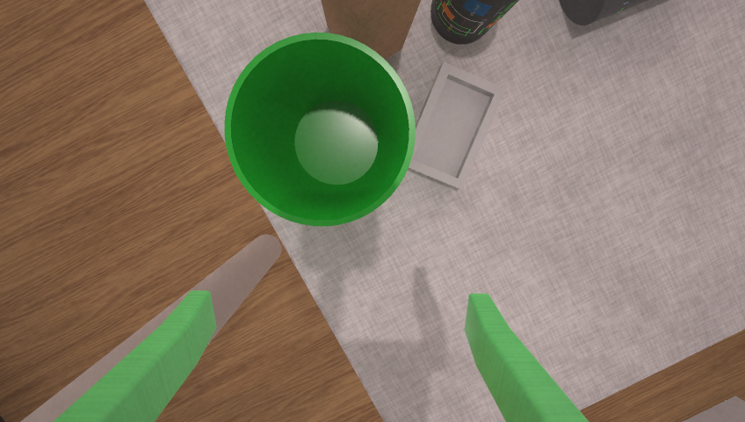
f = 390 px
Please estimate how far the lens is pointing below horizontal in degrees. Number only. 82
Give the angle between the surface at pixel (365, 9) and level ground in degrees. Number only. 90
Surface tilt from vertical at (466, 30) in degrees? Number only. 0
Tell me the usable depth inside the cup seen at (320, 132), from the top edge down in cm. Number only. 11.3
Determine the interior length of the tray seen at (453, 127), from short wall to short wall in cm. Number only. 6.0
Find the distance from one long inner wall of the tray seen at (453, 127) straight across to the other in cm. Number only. 3.4
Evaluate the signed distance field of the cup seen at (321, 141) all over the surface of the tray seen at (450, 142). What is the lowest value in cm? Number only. 1.3
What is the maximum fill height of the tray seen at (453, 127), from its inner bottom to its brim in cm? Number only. 0.8
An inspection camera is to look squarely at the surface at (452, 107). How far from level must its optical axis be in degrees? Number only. 90
